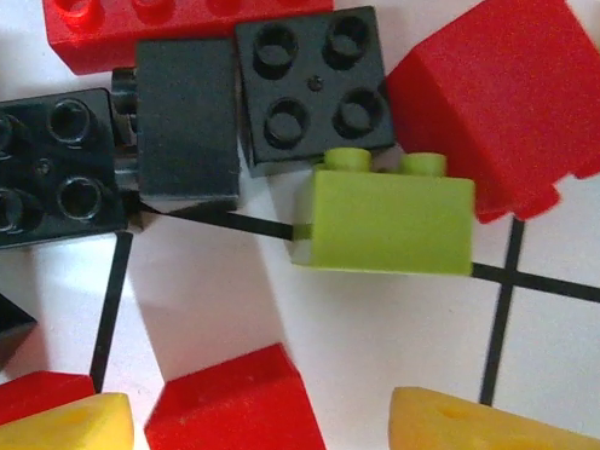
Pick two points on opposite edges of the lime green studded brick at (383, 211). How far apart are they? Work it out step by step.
Real span ≈ 2.0 cm
Opposite edges: (380, 272), (386, 171)
Span in pixels = √((386 − 380)² + (272 − 171)²) = 101 px
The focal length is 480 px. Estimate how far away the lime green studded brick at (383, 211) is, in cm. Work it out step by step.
Distance = focal length × real span / span in pixels = 480 × 2.0 / 101 = 9.5 cm
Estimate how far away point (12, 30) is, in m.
0.121
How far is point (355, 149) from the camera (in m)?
0.095
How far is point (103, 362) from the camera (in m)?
0.120
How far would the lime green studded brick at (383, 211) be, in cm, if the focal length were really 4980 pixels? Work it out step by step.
Distance = focal length × real span / span in pixels = 4980 × 2.0 / 101 = 98.6 cm
